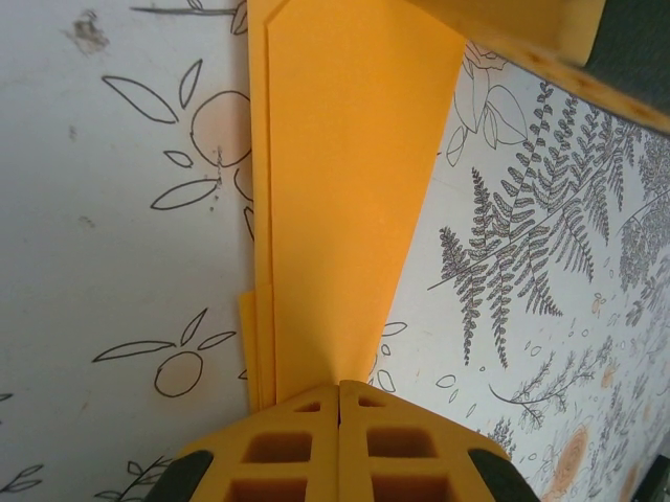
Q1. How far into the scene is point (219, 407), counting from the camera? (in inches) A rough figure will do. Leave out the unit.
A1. 3

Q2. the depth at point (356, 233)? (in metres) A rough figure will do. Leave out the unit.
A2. 0.09

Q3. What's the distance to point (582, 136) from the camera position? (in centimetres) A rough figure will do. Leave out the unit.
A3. 15

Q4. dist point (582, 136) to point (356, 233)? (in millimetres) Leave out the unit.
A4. 115

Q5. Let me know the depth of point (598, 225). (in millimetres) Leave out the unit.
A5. 178

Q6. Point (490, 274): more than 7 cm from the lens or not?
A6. Yes

